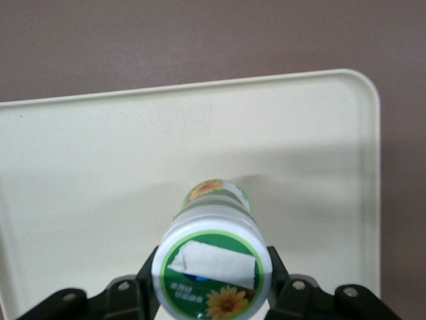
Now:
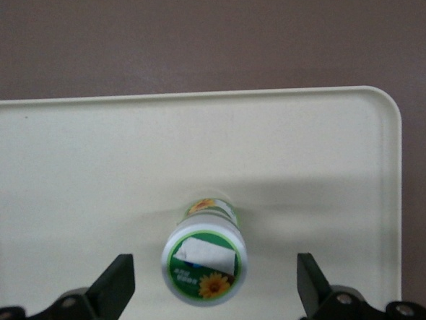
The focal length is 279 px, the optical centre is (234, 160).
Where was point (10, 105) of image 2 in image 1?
[5, 106]
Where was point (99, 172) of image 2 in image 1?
[91, 164]
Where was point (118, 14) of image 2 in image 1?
[93, 11]
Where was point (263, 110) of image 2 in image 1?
[240, 99]
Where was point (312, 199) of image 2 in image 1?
[291, 182]
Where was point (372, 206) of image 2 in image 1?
[351, 188]
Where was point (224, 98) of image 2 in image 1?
[201, 89]
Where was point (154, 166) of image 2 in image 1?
[140, 157]
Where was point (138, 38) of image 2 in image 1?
[115, 34]
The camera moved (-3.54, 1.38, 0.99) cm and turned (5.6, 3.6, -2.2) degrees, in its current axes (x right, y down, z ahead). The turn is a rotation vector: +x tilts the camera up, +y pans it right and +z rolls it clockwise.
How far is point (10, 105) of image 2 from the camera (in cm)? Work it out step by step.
In image 1: (5, 106)
Lens distortion: small
With the camera's turn undone = (5, 106) rotated by (-5.6, -3.6, 2.2) degrees = (-20, 122)
Parallax in x = -20 - 10 = -30 px
Pixels from centre = -20 - 234 = -254 px
Depth = (focal length × move right - pixels from centre × move ahead) / parallax = (279 × (-3.54) - (-254) × 0.99) / (-30) = (-987.66 - (-251.46)) / (-30) = -736.2 / (-30) = 24.5 cm
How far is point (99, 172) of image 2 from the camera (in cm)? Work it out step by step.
In image 1: (91, 164)
Lens distortion: small
With the camera's turn undone = (91, 164) rotated by (-5.6, -3.6, 2.2) degrees = (67, 186)
Parallax in x = 67 - 99 = -32 px
Pixels from centre = 67 - 234 = -167 px
Depth = (focal length × move right - pixels from centre × move ahead) / parallax = (279 × (-3.54) - (-167) × 0.99) / (-32) = (-987.66 - (-165.33)) / (-32) = -822.33 / (-32) = 25.7 cm
